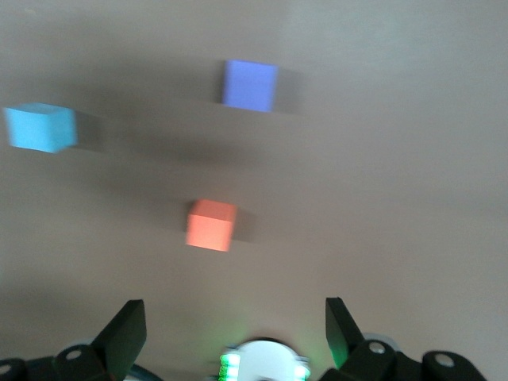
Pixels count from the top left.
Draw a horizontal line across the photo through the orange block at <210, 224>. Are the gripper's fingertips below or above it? below
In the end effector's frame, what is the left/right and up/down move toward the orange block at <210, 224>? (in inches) 2.4 inches to the left, then 1.3 inches down
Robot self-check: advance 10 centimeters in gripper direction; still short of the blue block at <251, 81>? yes
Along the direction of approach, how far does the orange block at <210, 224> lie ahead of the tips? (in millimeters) about 344 millimeters
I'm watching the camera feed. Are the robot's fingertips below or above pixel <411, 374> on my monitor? above
